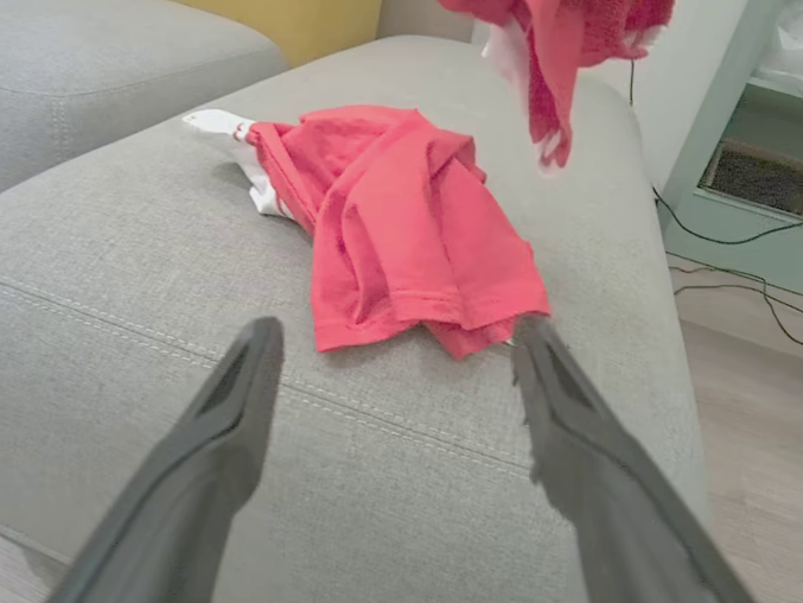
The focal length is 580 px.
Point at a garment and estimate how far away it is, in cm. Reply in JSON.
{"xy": [422, 260], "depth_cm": 33.5}
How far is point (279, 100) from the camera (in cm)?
66.0
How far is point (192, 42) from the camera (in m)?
0.861
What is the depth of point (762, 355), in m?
1.105
